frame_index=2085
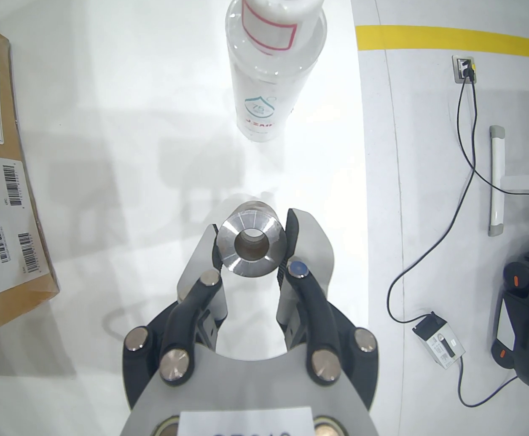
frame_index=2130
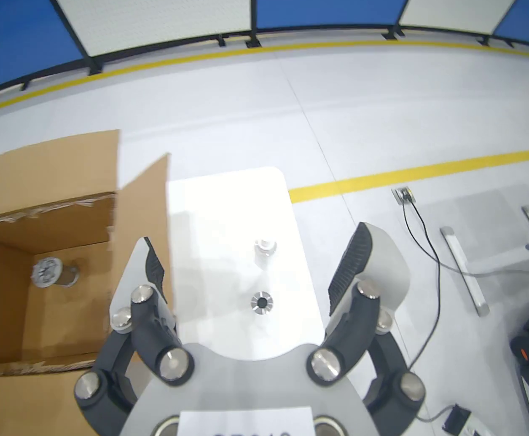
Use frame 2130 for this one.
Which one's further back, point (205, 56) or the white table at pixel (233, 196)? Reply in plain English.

point (205, 56)

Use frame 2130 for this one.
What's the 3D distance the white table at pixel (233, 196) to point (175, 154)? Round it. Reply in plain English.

Just about 106 cm.

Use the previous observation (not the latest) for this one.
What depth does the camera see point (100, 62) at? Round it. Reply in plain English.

17 cm, roughly.

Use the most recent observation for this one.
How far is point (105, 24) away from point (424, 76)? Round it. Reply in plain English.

That's roughly 288 cm.

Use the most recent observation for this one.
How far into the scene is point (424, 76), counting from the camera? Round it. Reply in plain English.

Roughly 186 cm from the viewpoint.

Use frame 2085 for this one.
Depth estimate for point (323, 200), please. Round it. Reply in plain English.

Its depth is about 19 cm.

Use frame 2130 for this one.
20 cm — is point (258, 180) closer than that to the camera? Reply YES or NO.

NO

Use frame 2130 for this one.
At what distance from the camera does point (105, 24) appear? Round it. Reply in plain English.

147 cm.

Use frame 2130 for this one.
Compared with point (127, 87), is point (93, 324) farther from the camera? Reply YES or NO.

NO

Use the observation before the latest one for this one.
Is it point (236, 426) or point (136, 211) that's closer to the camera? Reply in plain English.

Point (236, 426) is nearer.

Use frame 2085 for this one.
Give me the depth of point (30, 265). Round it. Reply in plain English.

It's about 17 cm away.

